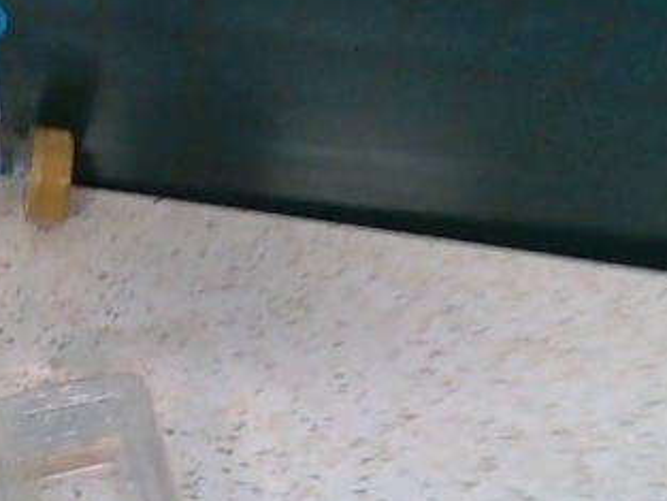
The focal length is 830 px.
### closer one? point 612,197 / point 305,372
Point 305,372.

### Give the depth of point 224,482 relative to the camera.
0.310m.

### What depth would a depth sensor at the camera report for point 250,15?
0.320m.

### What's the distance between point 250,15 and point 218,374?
0.142m.

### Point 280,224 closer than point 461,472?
No.

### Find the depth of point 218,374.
0.338m.

